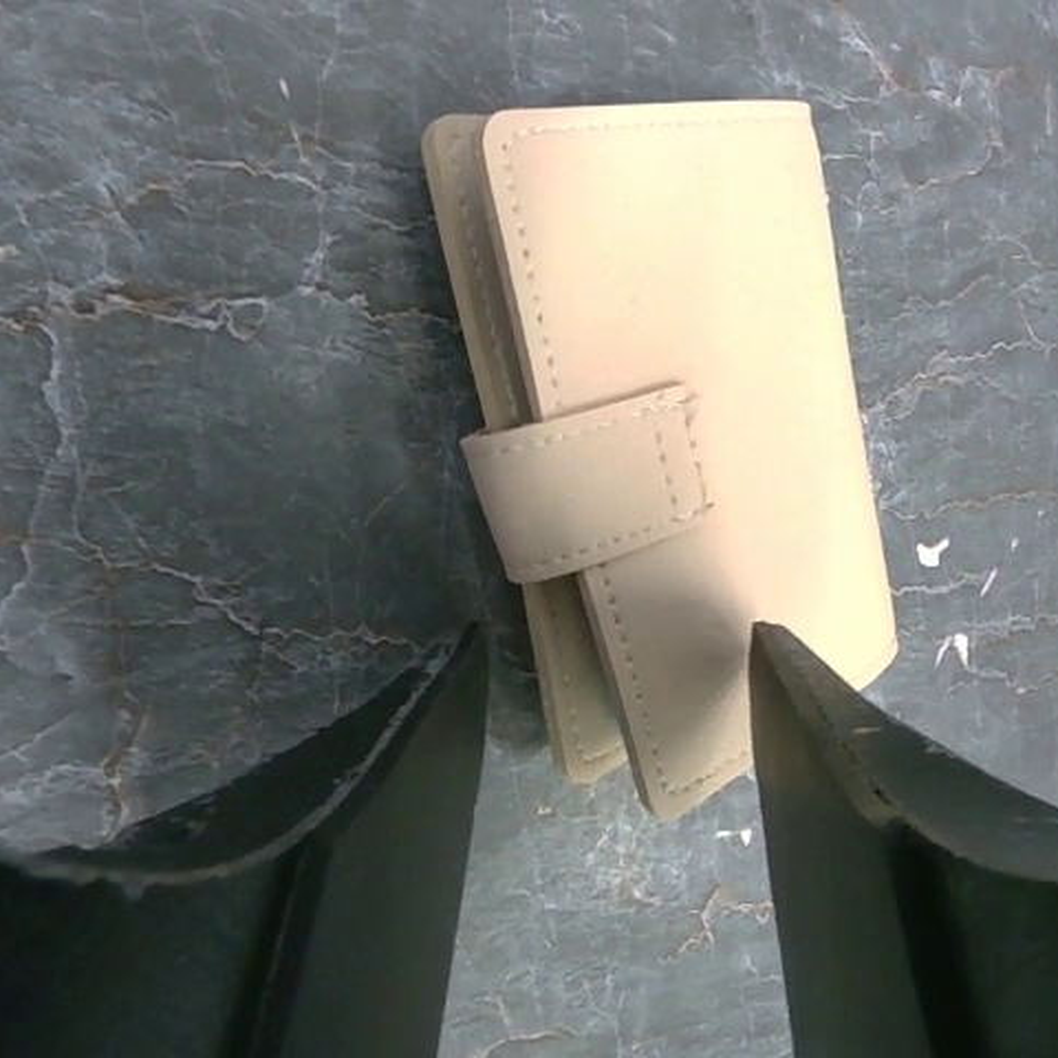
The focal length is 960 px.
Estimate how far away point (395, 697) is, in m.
0.112
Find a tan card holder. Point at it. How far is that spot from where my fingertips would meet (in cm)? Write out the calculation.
Where the fingertips would meet: pixel (617, 651), depth ≈ 14.9 cm
Tan card holder: pixel (664, 457), depth ≈ 14.2 cm
Forward = object depth − fingertip depth = 14.2 − 14.9 = -0.7 cm
Right of the fingertips ≈ 0.7 cm
Down from the fingertips ≈ -3.0 cm
Distance = √(forward² + right² + down²) = √((-0.7)² + 0.7² + (-3.0)²) = 3.2 cm
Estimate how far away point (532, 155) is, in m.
0.129
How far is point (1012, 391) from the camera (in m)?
0.228
